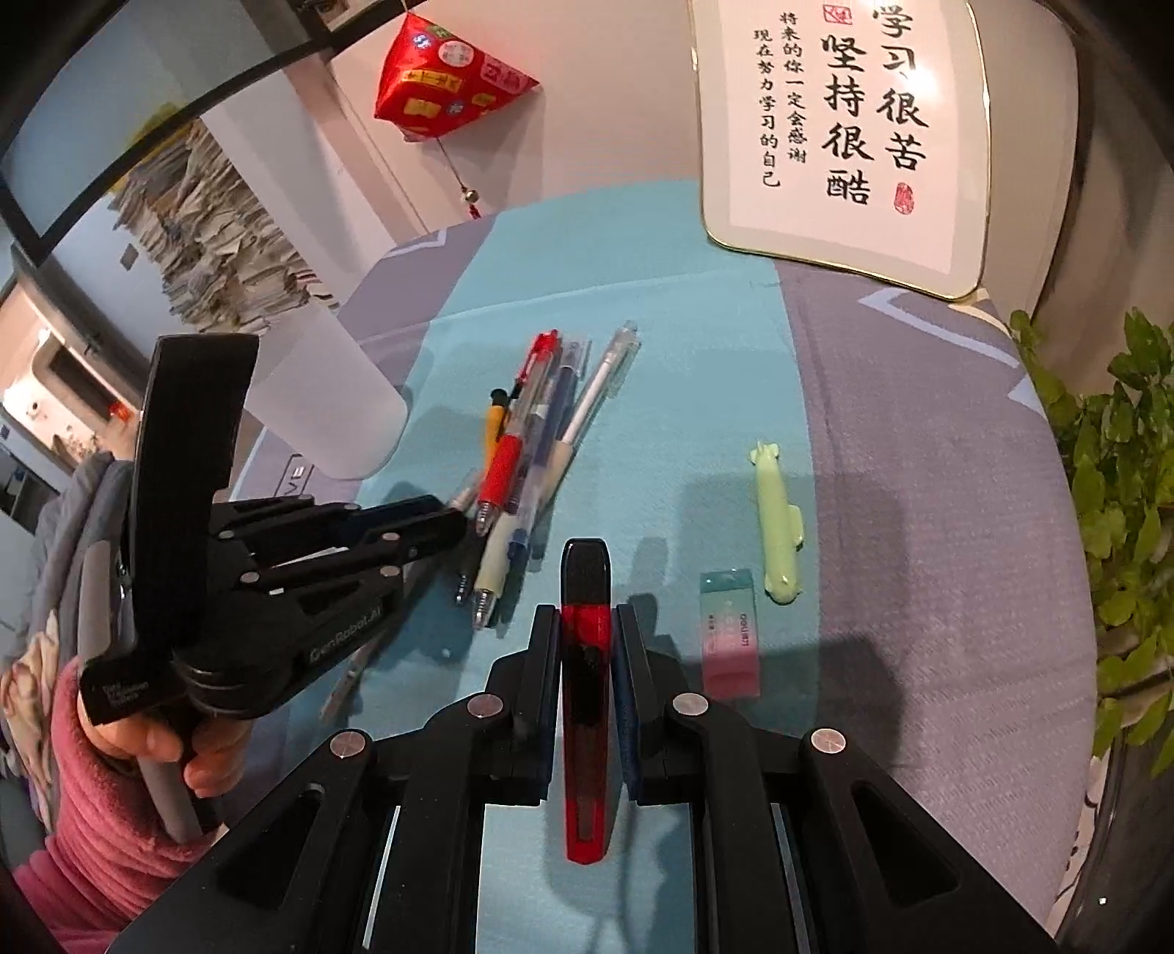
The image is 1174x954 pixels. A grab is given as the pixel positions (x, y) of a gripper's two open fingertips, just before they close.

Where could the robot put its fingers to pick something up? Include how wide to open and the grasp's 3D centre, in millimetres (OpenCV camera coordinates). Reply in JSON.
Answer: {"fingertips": [[739, 522], [814, 514]], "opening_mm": 32, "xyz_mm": [78, 7, 170]}

